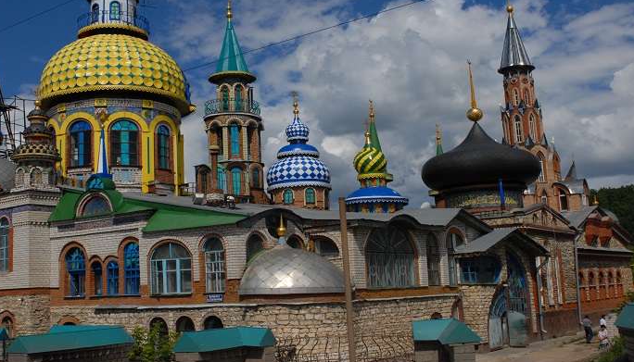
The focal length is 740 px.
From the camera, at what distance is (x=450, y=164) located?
30045mm

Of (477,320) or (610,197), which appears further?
(610,197)

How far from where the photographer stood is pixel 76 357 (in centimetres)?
1388

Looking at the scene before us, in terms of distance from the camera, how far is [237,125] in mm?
33961

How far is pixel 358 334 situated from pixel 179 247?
17.6ft

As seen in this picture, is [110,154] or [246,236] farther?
[110,154]

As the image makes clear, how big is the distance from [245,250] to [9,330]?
928cm

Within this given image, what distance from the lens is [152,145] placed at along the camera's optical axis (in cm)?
2759

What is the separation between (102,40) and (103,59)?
118 cm

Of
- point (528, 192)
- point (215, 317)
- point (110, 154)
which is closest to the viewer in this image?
point (215, 317)

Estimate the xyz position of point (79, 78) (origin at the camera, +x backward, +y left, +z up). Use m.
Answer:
(-27.07, 8.67, 3.75)

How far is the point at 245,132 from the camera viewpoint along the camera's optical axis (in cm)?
3390

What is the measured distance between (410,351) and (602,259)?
16334mm

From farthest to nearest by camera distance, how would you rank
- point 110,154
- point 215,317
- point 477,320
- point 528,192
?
point 528,192 → point 110,154 → point 477,320 → point 215,317

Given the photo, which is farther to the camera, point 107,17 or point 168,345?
point 107,17

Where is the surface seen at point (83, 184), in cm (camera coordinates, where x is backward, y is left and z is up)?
(-2609, 819, -13)

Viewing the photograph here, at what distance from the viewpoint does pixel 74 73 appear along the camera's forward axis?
89.2 feet

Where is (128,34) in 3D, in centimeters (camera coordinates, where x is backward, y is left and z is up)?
(-2922, 742, 576)

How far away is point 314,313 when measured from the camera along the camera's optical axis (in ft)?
60.0

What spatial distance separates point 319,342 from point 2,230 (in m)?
11.9

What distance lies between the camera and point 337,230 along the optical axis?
842 inches

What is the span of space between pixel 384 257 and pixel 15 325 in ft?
38.6

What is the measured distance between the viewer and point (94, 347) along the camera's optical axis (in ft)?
46.2
